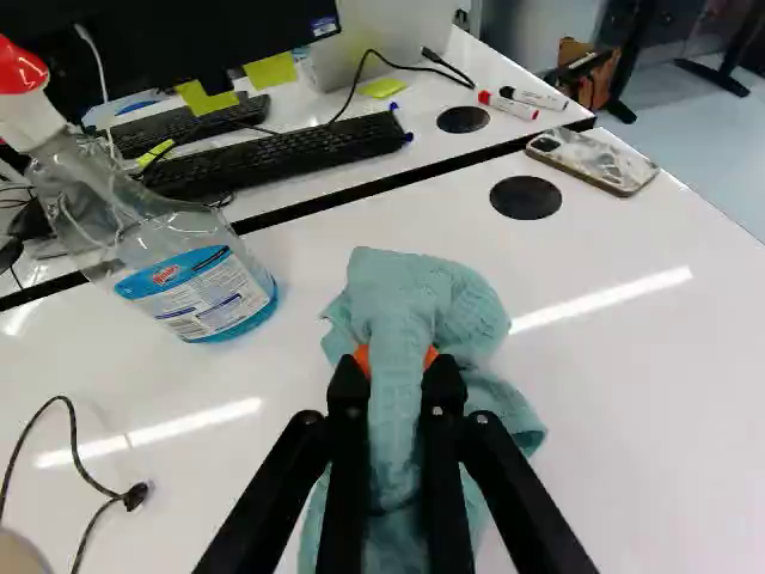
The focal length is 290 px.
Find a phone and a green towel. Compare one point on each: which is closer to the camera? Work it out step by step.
Phone: at (594, 162), depth ≈ 38.3 cm
Green towel: at (412, 300), depth ≈ 14.7 cm
Depths: 14.7 < 38.3
Closer: green towel
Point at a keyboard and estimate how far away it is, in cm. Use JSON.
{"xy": [276, 146], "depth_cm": 46.6}
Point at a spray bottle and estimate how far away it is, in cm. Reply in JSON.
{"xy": [193, 245], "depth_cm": 22.8}
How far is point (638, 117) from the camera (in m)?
1.739
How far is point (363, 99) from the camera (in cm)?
58.4
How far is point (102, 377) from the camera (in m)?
0.290
